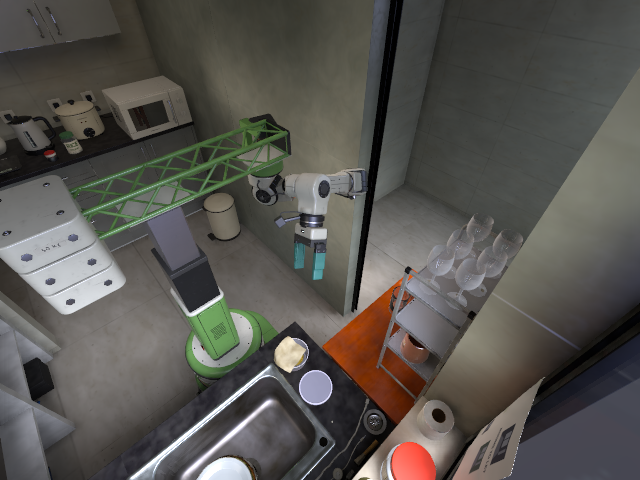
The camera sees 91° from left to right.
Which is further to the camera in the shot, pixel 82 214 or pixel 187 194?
pixel 187 194

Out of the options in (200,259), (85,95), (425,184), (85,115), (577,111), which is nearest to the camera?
(200,259)

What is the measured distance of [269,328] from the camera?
6.469 ft

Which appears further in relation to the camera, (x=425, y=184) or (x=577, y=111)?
(x=425, y=184)

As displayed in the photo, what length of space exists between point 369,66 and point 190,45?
1534 millimetres

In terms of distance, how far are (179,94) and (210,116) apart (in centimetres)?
26.3

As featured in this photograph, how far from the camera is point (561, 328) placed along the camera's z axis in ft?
1.65

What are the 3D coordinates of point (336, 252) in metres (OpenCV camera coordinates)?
(0.101, 0.076, 1.937)

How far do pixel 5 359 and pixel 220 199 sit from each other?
1621mm

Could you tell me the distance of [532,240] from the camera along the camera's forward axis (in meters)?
0.47

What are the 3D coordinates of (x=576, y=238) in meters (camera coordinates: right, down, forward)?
(0.342, -0.002, 0.423)

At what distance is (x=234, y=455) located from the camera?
1209mm

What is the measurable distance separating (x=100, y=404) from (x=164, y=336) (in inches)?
19.63

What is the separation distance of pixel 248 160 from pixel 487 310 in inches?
35.97

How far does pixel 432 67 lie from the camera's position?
2.65 m

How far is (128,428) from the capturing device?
5.950 feet

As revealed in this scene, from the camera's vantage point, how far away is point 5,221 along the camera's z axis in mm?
751

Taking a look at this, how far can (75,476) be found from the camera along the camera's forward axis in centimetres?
165.7

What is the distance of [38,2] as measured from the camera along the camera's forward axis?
1858 millimetres

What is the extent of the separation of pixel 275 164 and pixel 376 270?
1.68 meters

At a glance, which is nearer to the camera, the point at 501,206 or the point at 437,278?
the point at 437,278

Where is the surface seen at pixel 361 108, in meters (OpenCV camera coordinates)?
(0.163, -0.515, 1.243)

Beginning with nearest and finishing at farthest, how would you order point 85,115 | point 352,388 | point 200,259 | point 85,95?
point 200,259, point 352,388, point 85,115, point 85,95
